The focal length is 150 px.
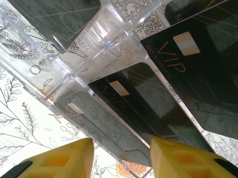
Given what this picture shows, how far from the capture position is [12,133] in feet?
0.36

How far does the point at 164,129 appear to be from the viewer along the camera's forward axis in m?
0.08

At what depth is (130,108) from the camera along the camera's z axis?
8.5 cm

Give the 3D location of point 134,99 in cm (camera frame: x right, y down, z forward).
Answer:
(0.8, 0.6, 7.9)

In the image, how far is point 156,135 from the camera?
0.298ft

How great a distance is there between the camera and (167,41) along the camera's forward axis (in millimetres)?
67

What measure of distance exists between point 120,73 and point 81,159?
1.78 inches

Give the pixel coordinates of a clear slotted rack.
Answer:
[55, 70]

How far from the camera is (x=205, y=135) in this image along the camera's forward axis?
0.592ft

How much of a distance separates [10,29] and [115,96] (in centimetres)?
8.7

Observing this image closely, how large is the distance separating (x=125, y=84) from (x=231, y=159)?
0.761 ft

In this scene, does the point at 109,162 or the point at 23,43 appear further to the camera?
the point at 109,162

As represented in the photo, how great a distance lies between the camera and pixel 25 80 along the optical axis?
0.11 m

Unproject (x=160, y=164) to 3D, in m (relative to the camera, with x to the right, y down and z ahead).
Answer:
(0.021, 0.038, 0.073)

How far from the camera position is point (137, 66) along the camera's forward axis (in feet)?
0.21

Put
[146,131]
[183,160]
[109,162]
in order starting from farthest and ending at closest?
[109,162] → [146,131] → [183,160]

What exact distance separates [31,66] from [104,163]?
0.352 ft

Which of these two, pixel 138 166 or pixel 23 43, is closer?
pixel 23 43
